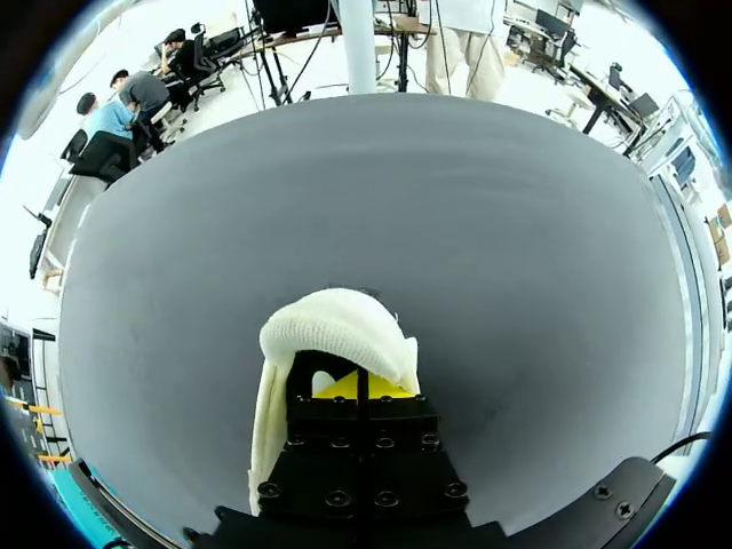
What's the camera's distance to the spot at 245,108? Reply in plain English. I'd say 158.3 cm.
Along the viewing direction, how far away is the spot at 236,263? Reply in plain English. It's roughly 20.6 cm from the lens.
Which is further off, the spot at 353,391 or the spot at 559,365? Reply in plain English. The spot at 559,365 is more distant.
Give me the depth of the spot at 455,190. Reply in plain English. About 21.5 cm from the camera.
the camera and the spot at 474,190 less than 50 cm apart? yep
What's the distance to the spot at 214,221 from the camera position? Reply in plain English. It's 22.5 cm away.
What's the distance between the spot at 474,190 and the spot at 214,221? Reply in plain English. Looks like 27.7 cm.
